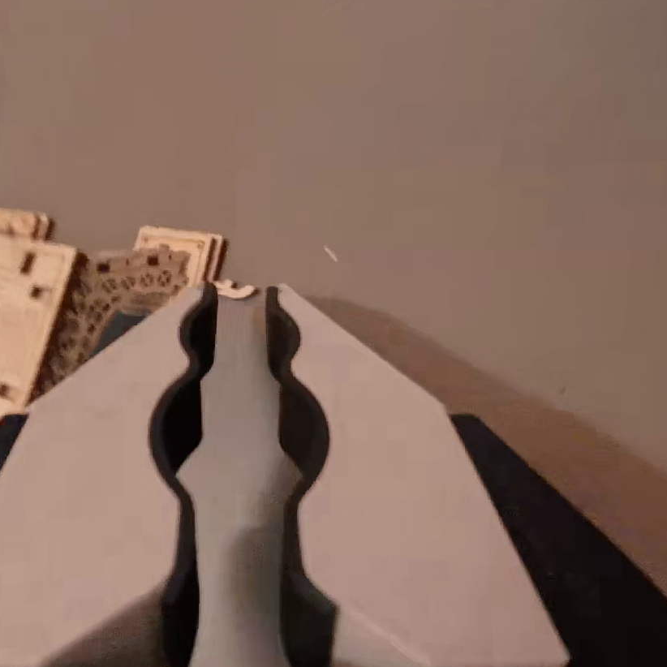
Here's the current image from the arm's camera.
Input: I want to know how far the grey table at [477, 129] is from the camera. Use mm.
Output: 167 millimeters
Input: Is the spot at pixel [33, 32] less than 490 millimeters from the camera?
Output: Yep
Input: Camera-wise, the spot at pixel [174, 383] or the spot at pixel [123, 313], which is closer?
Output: The spot at pixel [174, 383]
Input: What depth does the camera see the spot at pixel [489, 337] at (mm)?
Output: 154 millimeters
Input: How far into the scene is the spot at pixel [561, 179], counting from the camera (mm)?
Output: 159 millimeters
